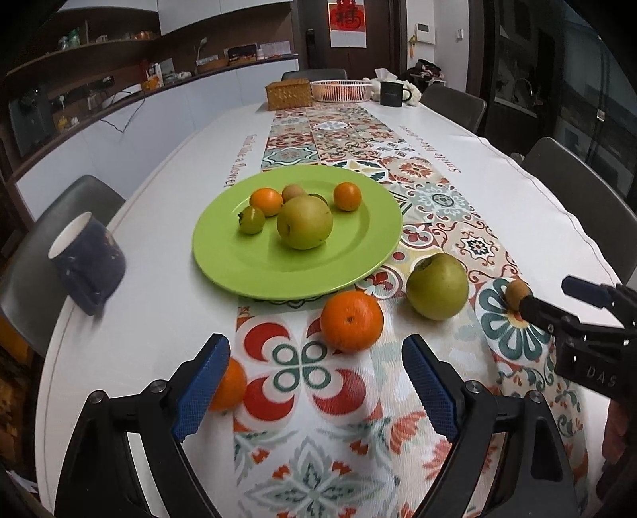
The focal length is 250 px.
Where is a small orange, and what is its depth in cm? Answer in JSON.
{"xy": [352, 320], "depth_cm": 14.8}
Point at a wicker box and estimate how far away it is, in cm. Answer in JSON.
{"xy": [293, 92], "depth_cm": 68.6}
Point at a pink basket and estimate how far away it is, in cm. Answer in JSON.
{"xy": [343, 90], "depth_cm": 70.8}
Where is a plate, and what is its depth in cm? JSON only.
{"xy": [255, 267], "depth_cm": 21.5}
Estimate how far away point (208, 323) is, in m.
0.190
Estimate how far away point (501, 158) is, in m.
0.420
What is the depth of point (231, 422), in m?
0.136
